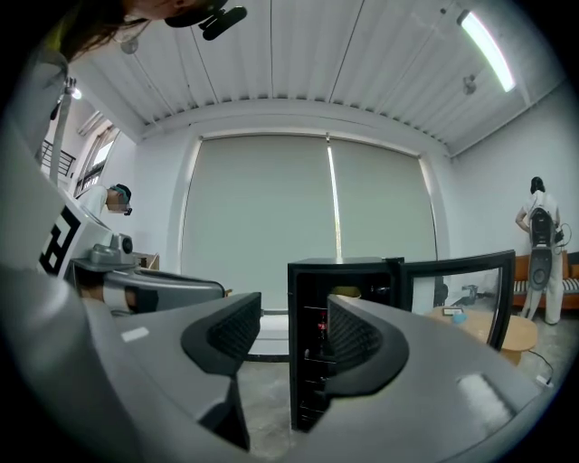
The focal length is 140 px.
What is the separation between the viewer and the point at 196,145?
1457 millimetres

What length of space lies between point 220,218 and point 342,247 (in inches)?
54.02

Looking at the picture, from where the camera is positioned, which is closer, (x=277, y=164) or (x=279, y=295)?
(x=279, y=295)

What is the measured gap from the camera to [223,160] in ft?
4.877

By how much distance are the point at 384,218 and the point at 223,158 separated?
7.078 ft

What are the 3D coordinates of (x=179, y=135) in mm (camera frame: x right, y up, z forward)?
(-1491, 1236, 1310)

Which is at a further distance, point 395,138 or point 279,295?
point 395,138

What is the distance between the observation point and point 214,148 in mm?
1504

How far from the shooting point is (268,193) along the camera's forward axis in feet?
4.815

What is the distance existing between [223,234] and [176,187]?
0.772 meters

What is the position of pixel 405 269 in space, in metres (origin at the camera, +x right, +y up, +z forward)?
(0.319, -0.115, 0.308)

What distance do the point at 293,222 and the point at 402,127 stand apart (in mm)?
2292

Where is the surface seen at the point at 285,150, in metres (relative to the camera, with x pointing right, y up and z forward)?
(-0.074, 0.959, 1.567)

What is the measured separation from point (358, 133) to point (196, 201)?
89.39 inches

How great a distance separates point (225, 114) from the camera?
132.7 centimetres

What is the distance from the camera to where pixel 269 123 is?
57.93 inches

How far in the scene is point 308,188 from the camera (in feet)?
4.971

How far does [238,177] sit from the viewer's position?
1.467m

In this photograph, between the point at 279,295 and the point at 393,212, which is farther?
the point at 393,212

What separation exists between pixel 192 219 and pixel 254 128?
1.350m

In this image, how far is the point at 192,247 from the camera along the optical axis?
4.311ft
